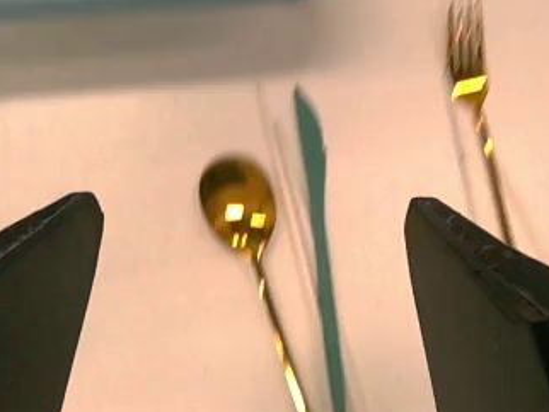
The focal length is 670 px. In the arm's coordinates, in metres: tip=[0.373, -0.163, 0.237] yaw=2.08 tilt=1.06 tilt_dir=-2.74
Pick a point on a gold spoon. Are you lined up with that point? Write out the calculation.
Gold spoon: at (237, 201)
Going straight down, the gripper lands at: (194, 230)
Error right in the image ≈ 0.022 m
Error up in the image ≈ 0.015 m
Image right, in the arm's axes = (cos(yaw), sin(yaw)) = (cos(2.08), sin(2.08)) = (-0.487, 0.873)
Image up, in the arm's axes = (-sin(yaw), cos(yaw)) = (-0.873, -0.487)
Move = error right × image right + error up × image up = 0.022 × (-0.487, 0.873) + 0.015 × (-0.873, -0.487) = (-0.024, 0.012) m
Goal = tip + move = (0.373, -0.163) + (-0.024, 0.012) = (0.349, -0.151) m
Distance to move = √((-0.024)² + 0.012²) = 0.027 m
Lined up (within 0.02 m)? 0.027 ≥ 0.02, so no
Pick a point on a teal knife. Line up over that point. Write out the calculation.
Teal knife: at (321, 276)
Going straight down, the gripper lands at: (194, 230)
Error right in the image ≈ 0.069 m
Error up in the image ≈ -0.024 m
Image right, in the arm's axes = (cos(yaw), sin(yaw)) = (cos(2.08), sin(2.08)) = (-0.487, 0.873)
Image up, in the arm's axes = (-sin(yaw), cos(yaw)) = (-0.873, -0.487)
Move = error right × image right + error up × image up = 0.069 × (-0.487, 0.873) + (-0.024) × (-0.873, -0.487) = (-0.013, 0.072) m
Goal = tip + move = (0.373, -0.163) + (-0.013, 0.072) = (0.360, -0.091) m
Distance to move = √((-0.013)² + 0.072²) = 0.073 m
Lined up already (within 0.02 m)? 0.073 ≥ 0.02, so no
